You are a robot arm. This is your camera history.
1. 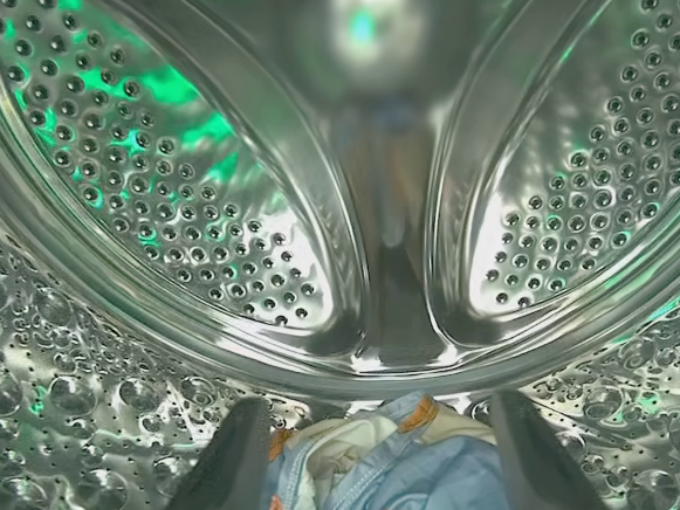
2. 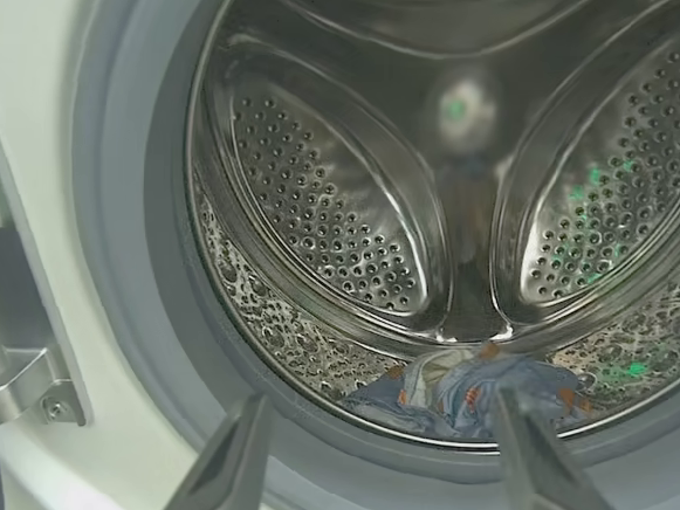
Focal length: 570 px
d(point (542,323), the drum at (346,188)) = 25.8 cm
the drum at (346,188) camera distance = 61.0 cm
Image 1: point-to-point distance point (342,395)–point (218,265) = 13.4 cm
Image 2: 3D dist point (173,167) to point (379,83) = 35.4 cm
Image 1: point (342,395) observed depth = 43.3 cm
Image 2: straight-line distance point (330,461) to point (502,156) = 36.8 cm
